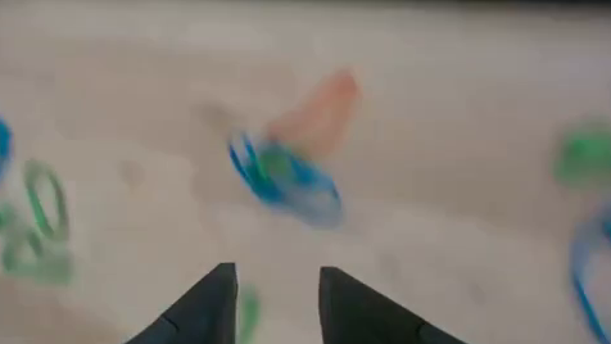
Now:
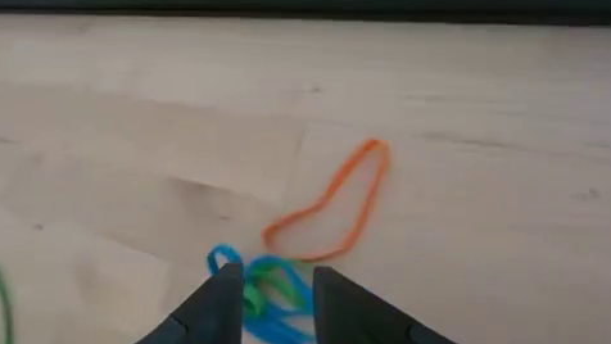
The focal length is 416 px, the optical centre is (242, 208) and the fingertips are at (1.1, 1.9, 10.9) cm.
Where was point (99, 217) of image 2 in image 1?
[137, 129]
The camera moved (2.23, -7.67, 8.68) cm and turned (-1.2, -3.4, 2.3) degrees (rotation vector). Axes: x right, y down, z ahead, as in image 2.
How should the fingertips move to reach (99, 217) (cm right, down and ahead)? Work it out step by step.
Match in image 1: (137, 129)
Lens distortion: small
Without the rotation = (137, 129) rotated by (1.2, 3.4, -2.3) degrees = (159, 125)
Parallax in y = 125 - 217 = -92 px
Pixels from centre = 125 - 208 = -83 px
Depth = (focal length * move down - pixels from centre * move ahead) / parallax = (416 * (-7.67) - (-83) * 8.68) / (-92) = (-3190.72 - (-720.44)) / (-92) = -2470.28 / (-92) = 26.9 cm
Right of the camera = (x - centre x) * depth / focal length = (99 - 242) * 26.9 / 416 = -9.2 cm
Down from the camera = (y - centre y) * depth / focal length = (217 - 208) * 26.9 / 416 = 0.6 cm
From the fingertips = (right, down, depth) - fingertips = (-9.2, 0.6, 26.9) - (1.1, 1.9, 10.9) = (-10.3, -1.3, 16.0) cm
Between the fingers? no
